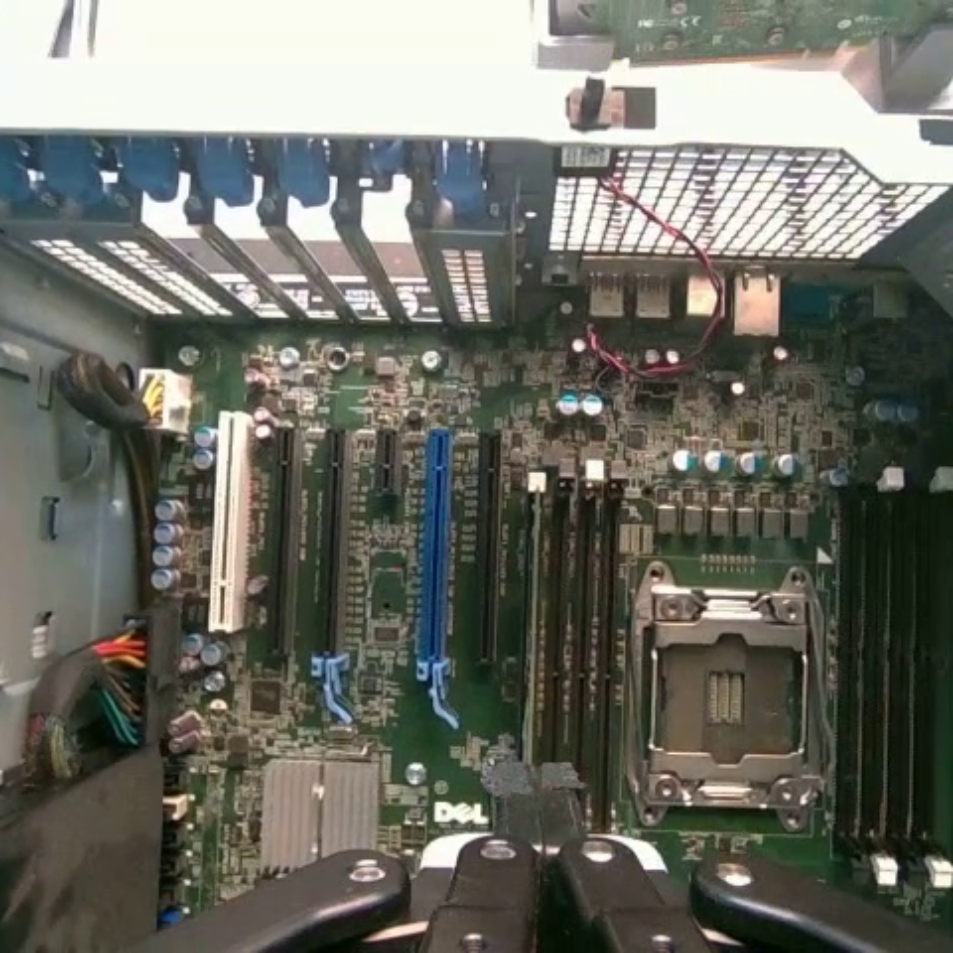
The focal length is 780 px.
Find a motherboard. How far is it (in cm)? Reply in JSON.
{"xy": [459, 554], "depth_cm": 31.6}
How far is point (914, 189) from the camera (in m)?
0.220
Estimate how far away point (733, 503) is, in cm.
31.3
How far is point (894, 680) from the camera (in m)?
0.307
